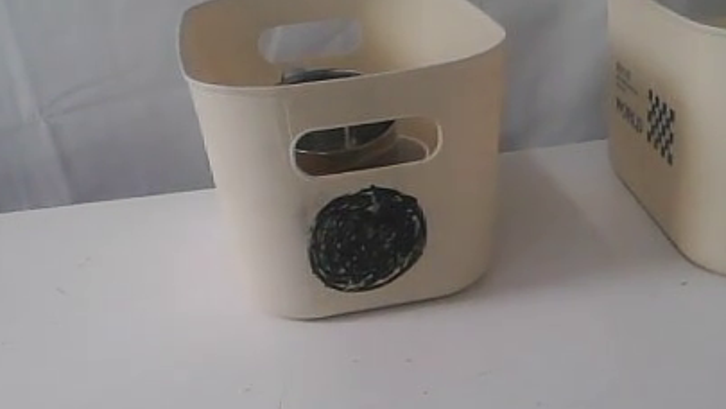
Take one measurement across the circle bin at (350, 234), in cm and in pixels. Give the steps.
Actual span: about 15.9 cm
Edge pixels: (210, 166), (499, 124)
Apparent span = sqrt((499 - 210)^2 + (166 - 124)^2) = 292 px
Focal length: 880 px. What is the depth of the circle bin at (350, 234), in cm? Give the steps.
Depth = focal length * actual span / apparent span = 880 * 15.9 / 292 = 47.9 cm
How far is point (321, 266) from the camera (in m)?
0.50
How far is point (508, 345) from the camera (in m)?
0.49
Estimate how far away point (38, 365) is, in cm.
51.4
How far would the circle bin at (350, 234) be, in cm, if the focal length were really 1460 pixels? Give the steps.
Depth = focal length * actual span / apparent span = 1460 * 15.9 / 292 = 79.5 cm
